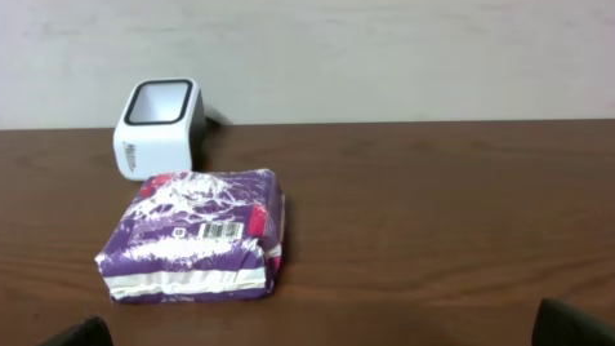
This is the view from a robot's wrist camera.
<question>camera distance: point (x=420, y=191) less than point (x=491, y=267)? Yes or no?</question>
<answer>No</answer>
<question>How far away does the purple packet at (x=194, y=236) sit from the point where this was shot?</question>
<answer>30.4 centimeters</answer>
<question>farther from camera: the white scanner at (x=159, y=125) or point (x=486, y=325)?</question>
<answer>The white scanner at (x=159, y=125)</answer>
